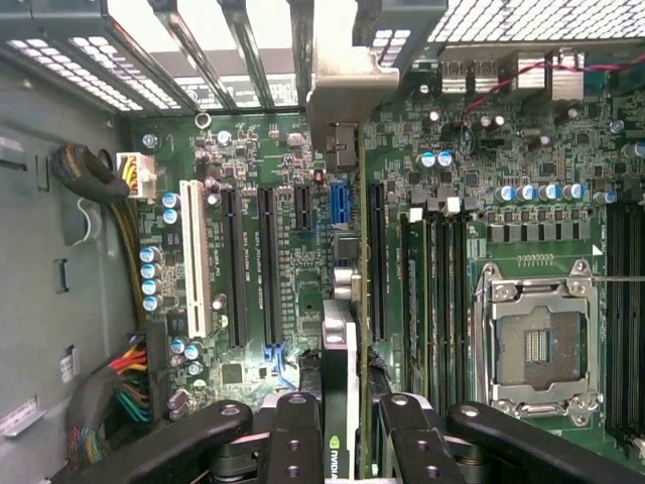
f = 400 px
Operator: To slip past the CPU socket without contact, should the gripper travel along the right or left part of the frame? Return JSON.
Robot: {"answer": "left"}
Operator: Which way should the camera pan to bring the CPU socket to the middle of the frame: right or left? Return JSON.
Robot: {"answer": "right"}
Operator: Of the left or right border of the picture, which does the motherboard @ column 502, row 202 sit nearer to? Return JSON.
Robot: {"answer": "right"}
